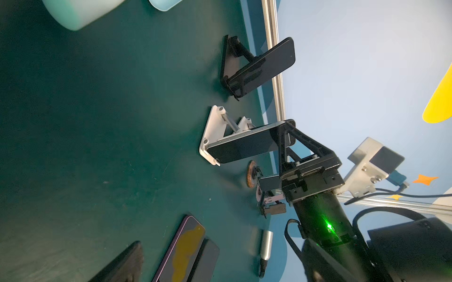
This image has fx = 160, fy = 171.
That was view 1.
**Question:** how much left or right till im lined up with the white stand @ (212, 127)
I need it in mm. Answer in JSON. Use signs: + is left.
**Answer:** {"left_mm": 16}

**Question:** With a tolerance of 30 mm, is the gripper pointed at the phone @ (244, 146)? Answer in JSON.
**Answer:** {"value": false}

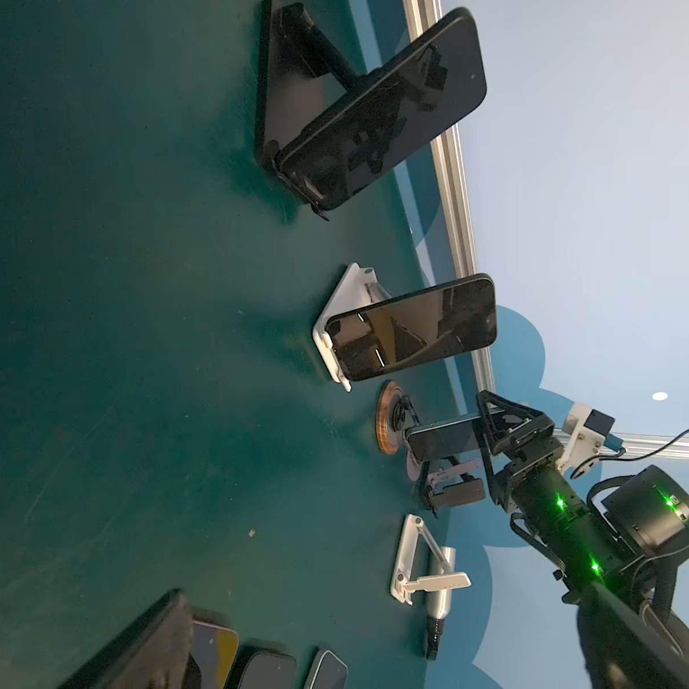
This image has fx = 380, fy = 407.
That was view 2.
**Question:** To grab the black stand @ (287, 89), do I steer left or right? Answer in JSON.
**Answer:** {"value": "left"}

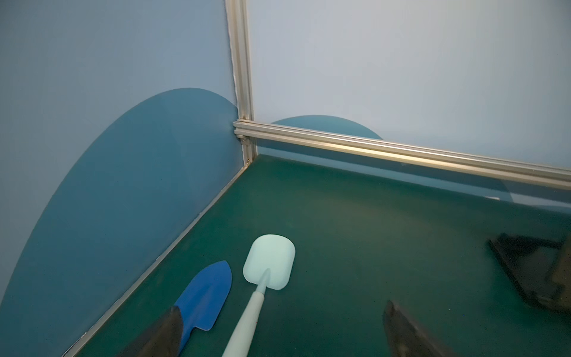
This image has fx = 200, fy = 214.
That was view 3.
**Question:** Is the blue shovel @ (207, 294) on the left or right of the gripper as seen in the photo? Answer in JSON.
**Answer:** {"value": "left"}

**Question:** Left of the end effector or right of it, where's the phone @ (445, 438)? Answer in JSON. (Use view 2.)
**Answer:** {"value": "right"}

